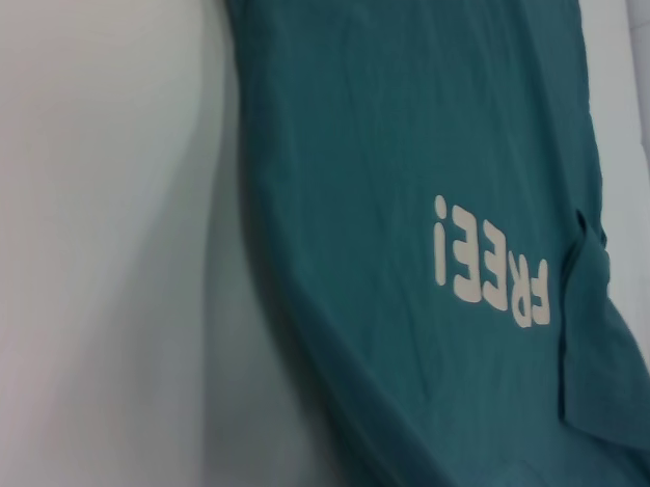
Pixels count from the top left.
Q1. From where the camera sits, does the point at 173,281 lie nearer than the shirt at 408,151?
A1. yes

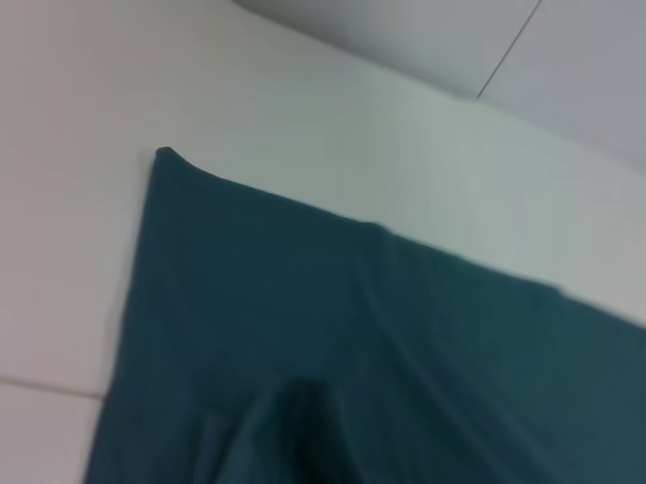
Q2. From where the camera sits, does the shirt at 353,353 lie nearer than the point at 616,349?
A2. yes

